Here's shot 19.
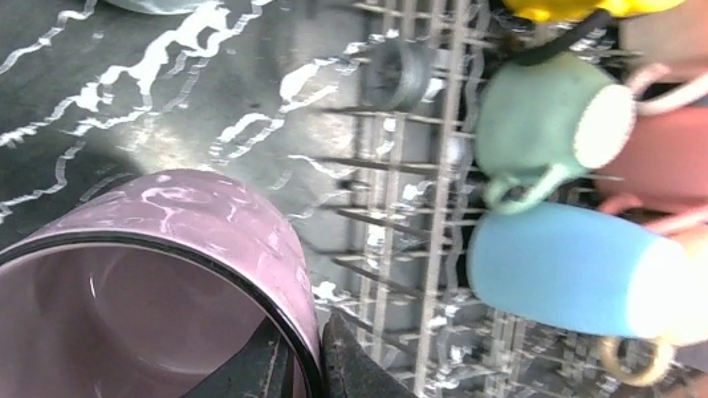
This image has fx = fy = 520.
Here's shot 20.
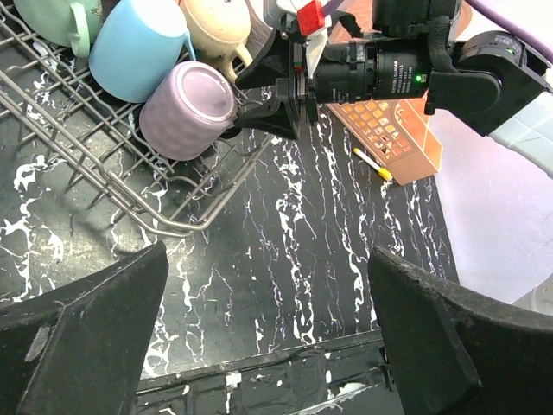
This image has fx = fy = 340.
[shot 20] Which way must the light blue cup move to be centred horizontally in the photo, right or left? right
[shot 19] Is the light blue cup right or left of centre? right
